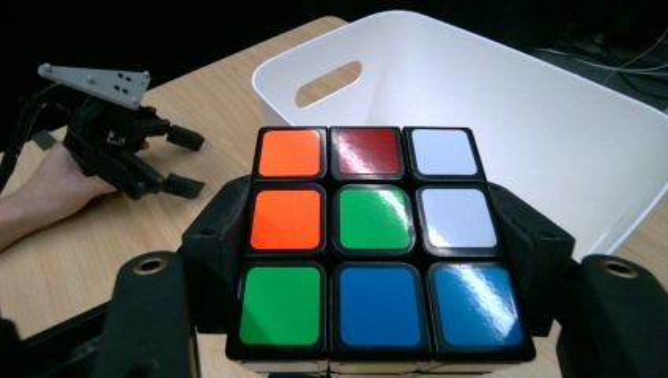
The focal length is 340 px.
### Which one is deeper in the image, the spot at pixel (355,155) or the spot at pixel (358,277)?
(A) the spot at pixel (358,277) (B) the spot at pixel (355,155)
(B) the spot at pixel (355,155)

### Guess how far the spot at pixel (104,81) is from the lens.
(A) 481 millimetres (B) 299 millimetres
(B) 299 millimetres

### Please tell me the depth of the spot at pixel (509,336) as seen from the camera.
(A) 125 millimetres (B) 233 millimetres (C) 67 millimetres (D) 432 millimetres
(C) 67 millimetres

